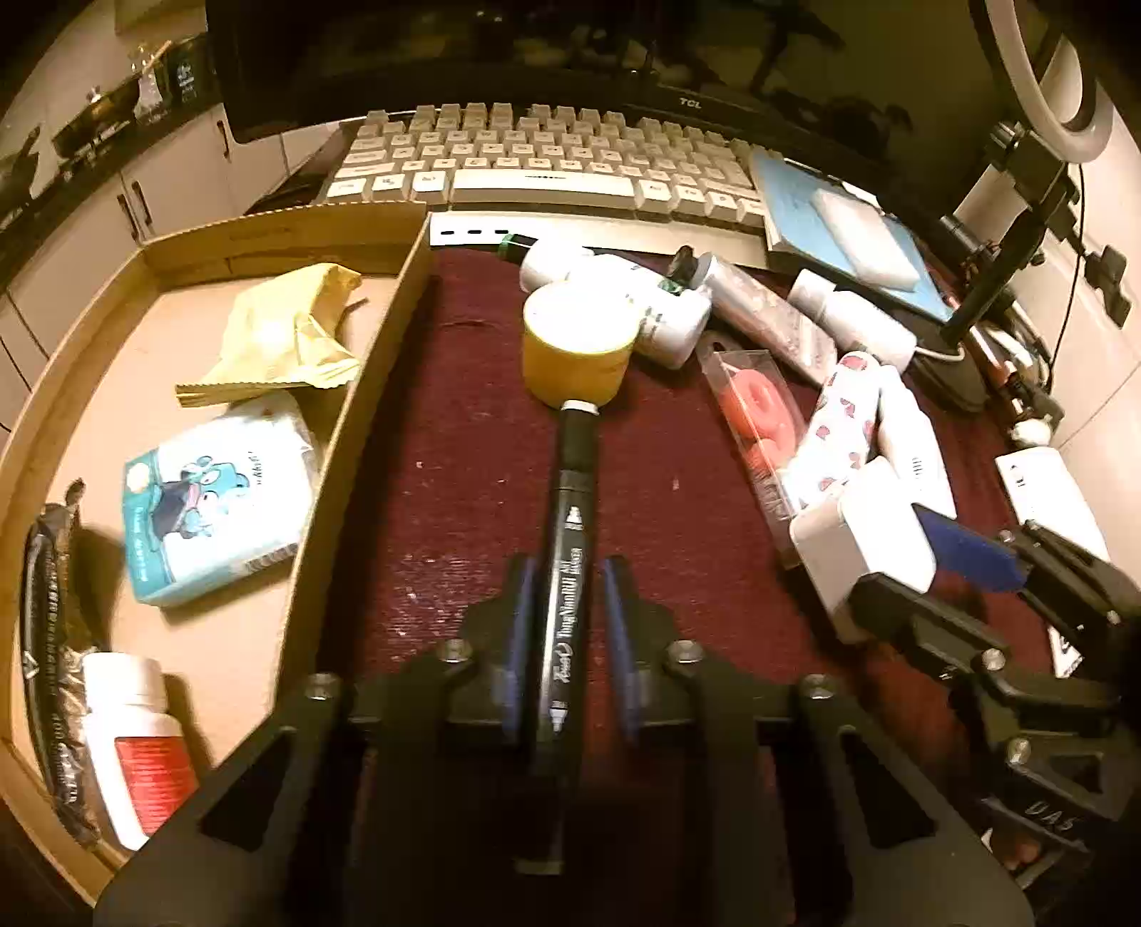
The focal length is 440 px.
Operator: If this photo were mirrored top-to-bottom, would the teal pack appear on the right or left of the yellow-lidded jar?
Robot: left
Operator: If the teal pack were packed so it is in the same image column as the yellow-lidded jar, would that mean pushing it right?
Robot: yes
